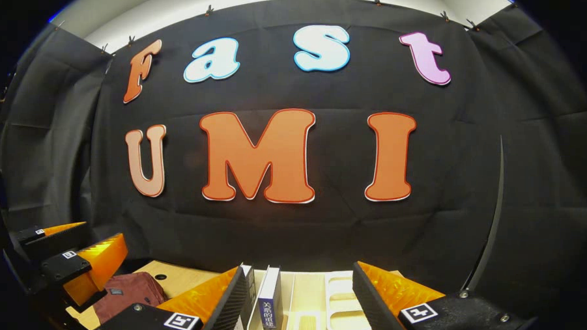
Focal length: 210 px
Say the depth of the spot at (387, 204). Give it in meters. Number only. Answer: 0.594
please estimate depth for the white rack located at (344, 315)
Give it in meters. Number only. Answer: 0.322
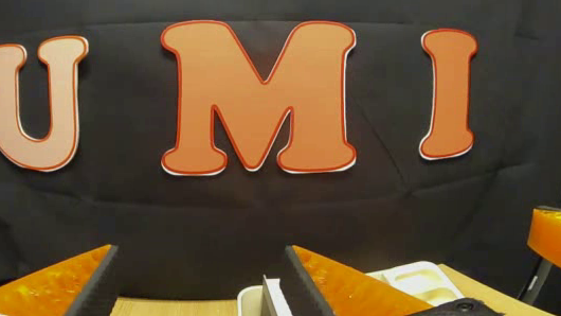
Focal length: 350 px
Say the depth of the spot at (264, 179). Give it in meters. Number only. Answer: 0.668
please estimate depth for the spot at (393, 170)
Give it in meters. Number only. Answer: 0.717
